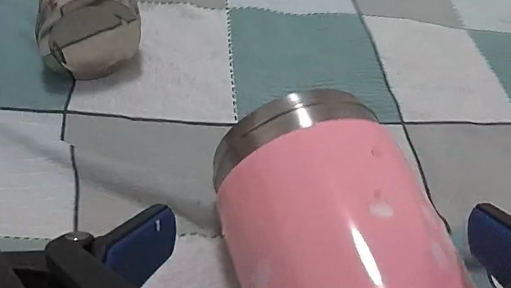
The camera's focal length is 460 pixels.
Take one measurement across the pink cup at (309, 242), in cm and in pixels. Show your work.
True size ≈ 7.6 cm
Edge pixels: (238, 278), (420, 186)
Size in the image = sqrt((420 - 238)^2 + (278 - 186)^2) = 204 px
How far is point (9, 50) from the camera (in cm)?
25.4
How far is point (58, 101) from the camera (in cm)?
24.0
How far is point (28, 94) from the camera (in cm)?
23.7
